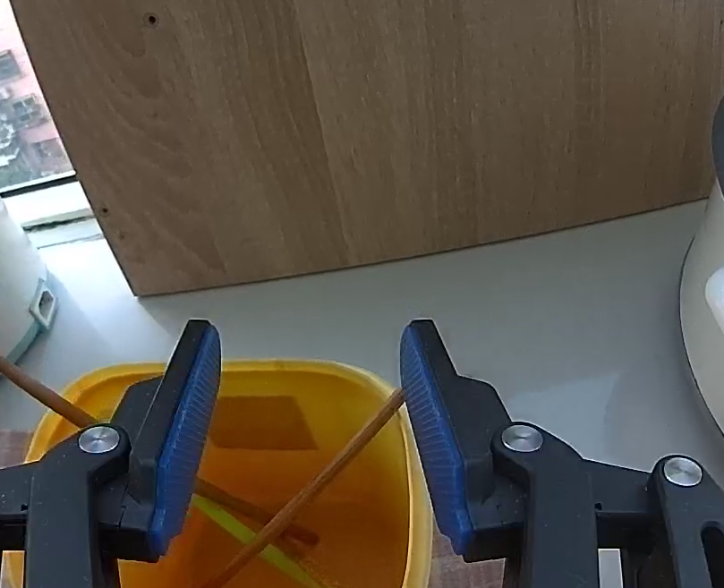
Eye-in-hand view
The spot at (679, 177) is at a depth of 38 cm.
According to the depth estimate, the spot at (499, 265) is 39 cm from the camera.
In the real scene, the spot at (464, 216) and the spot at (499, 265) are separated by 4 cm, point to point.
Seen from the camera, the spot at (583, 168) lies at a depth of 37 cm.
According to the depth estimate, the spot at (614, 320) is 35 cm from the camera.
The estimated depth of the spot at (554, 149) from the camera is 35 cm.
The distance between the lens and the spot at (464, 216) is 39 cm.
